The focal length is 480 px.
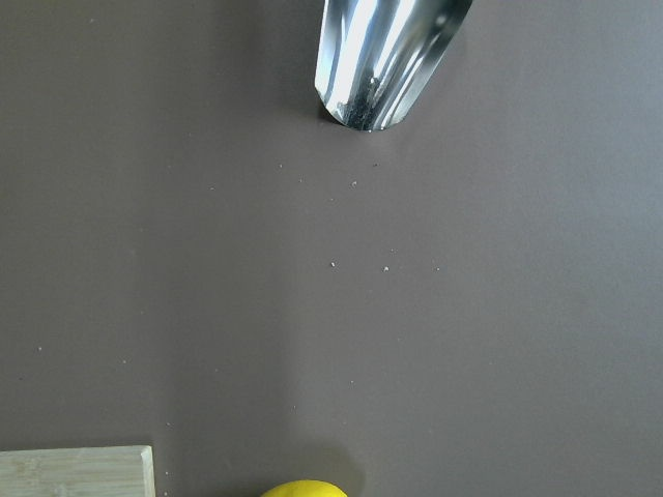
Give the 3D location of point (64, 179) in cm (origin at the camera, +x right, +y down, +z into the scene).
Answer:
(-20.4, -5.1, 36.5)

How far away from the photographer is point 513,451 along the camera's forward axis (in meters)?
0.355

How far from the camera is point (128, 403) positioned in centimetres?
36.3

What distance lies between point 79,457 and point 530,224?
1.233ft

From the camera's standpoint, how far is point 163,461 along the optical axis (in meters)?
0.363

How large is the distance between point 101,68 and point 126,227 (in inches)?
4.83

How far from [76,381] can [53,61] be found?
9.67 inches

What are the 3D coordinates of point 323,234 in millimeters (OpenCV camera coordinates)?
(-7, -9, 360)

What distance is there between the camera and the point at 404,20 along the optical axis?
334 mm

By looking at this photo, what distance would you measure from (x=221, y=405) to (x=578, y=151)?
12.89 inches

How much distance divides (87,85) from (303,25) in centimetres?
17.0

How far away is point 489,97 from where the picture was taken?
0.356 metres

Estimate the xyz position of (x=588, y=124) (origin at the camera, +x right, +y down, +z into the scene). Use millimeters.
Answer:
(190, -91, 355)

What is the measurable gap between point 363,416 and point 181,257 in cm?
18.2

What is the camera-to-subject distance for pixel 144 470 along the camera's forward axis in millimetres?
351

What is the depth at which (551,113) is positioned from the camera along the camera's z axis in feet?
1.166

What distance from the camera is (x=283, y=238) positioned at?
0.360 meters

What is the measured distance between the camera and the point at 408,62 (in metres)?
0.337
